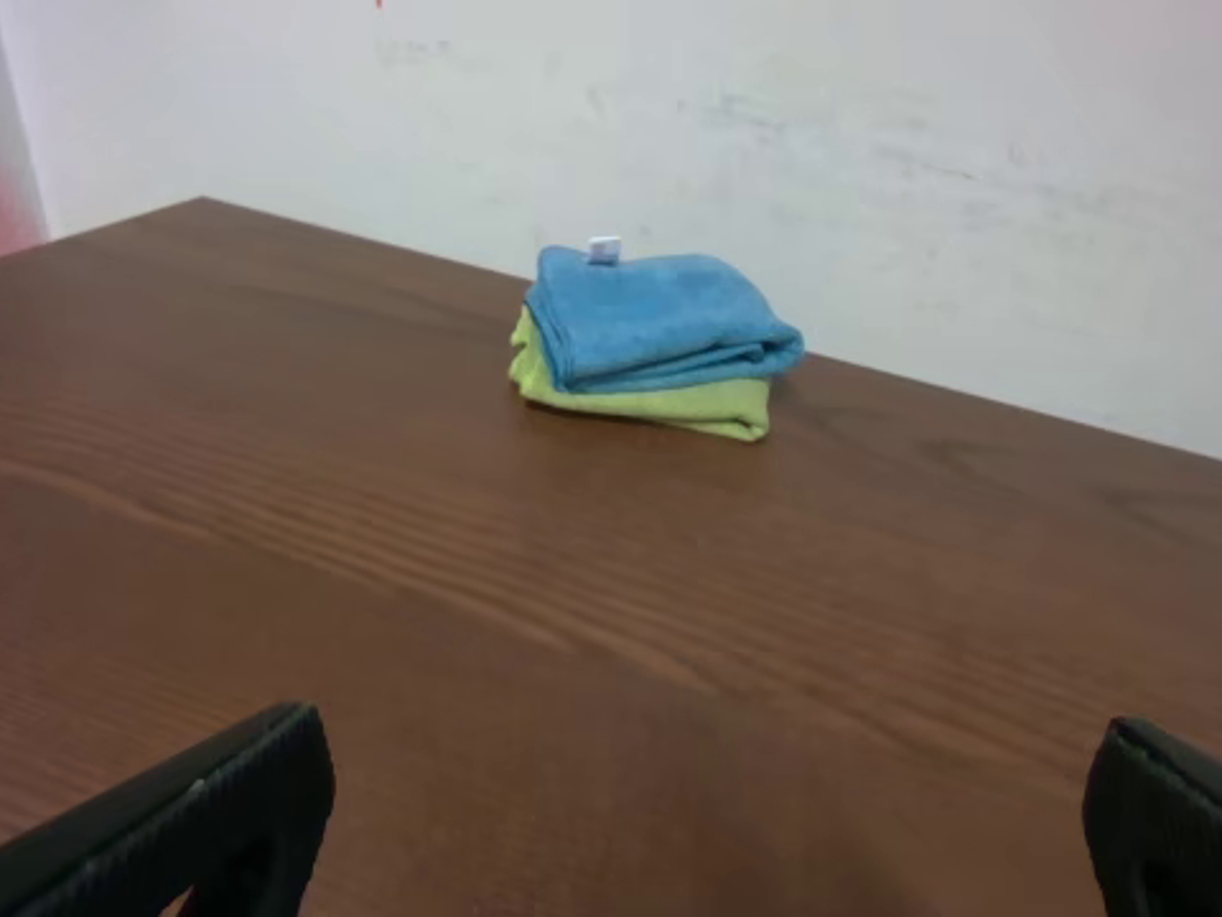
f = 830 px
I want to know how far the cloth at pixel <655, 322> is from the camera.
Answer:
19.2 inches
